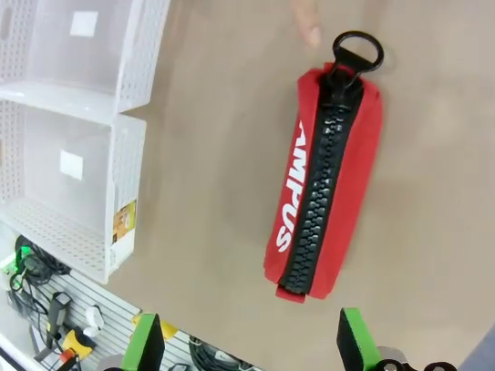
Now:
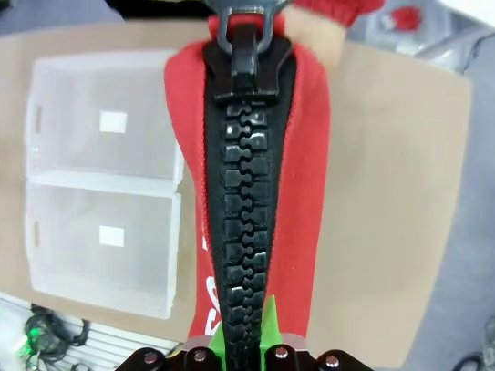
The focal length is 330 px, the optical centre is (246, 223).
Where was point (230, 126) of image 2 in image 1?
moved
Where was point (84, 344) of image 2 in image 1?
[68, 273]
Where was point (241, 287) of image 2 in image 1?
moved
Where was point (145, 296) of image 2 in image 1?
[96, 246]
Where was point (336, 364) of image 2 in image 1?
on the gripper
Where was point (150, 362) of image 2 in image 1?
on the gripper
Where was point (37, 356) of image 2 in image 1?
[22, 276]
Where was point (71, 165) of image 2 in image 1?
[40, 75]
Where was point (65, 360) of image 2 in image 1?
[50, 285]
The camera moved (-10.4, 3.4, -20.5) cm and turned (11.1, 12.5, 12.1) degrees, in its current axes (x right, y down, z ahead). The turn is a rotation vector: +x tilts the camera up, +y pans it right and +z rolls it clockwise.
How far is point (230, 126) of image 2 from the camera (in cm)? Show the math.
In image 1: it moved, so can't triangulate
Estimated depth ≈ 9.0 cm
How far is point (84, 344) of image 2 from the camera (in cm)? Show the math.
In image 1: (68, 273)
Lens distortion: too large to triangulate
Estimated depth ≈ 79.5 cm
